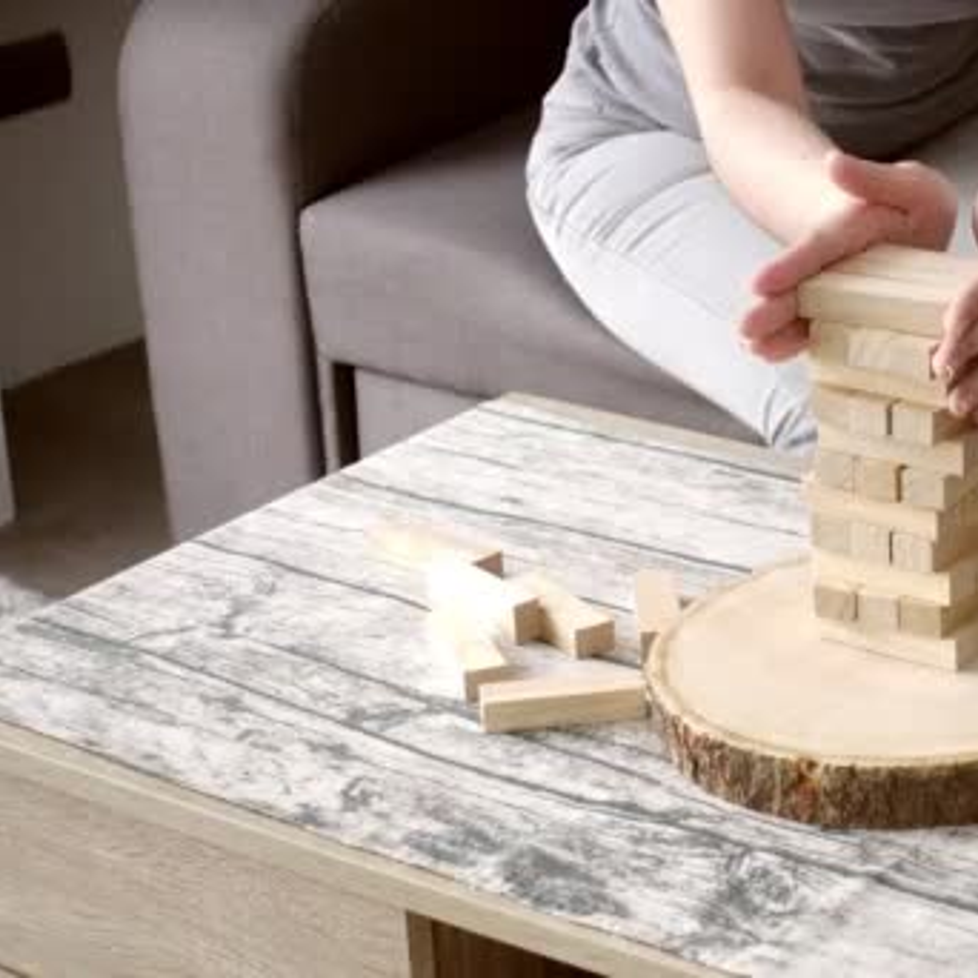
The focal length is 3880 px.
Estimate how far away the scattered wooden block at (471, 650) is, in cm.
177.6
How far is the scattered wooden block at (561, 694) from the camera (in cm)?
172.8
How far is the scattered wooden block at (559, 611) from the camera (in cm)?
180.3
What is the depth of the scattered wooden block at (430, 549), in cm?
189.2
